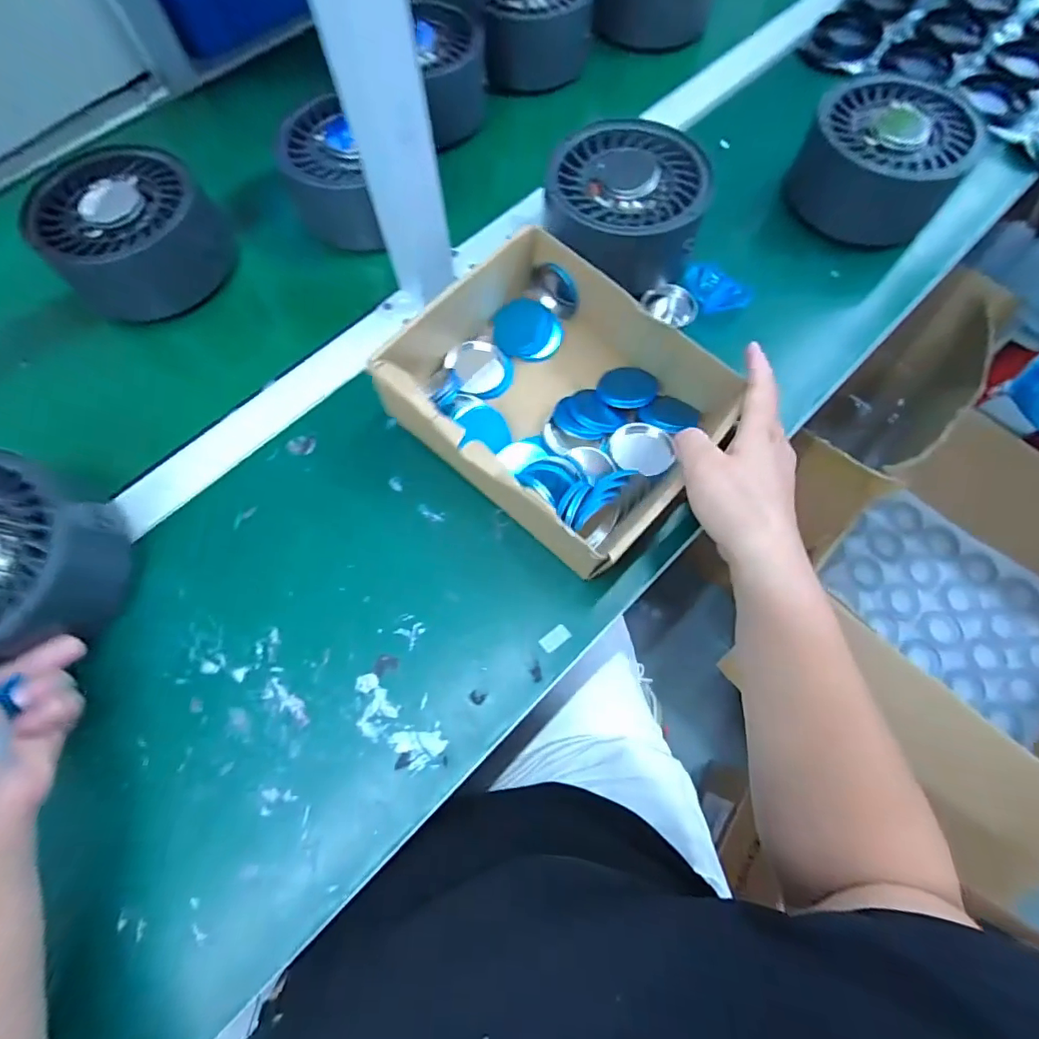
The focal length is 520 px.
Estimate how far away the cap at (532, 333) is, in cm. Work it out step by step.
Endpoints: (491, 330), (563, 330)
Real span ≈ 5.9 cm
Apparent span = 563 - 491 = 72 px
Distance from the camera = focal length · real span / apparent span = 520 · 5.9 / 72 = 42.6 cm
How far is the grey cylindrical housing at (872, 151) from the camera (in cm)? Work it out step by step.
Endpoints: (920, 81), (843, 245)
Real span ≈ 16.8 cm
Apparent span = √((920 - 843)² + (245 - 81)²) = 181 px
Distance from the camera = focal length · real span / apparent span = 520 · 16.8 / 181 = 48.3 cm
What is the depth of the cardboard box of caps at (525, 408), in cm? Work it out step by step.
Endpoints: (440, 295), (681, 498)
Real span ≈ 23.3 cm
Apparent span = √((681 - 440)² + (498 - 295)²) = 315 px
Distance from the camera = focal length · real span / apparent span = 520 · 23.3 / 315 = 38.5 cm
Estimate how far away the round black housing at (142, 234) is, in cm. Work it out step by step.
Endpoints: (70, 161), (194, 310)
Real span ≈ 17.1 cm
Apparent span = √((194 - 70)² + (310 - 161)²) = 194 px
Distance from the camera = focal length · real span / apparent span = 520 · 17.1 / 194 = 45.8 cm
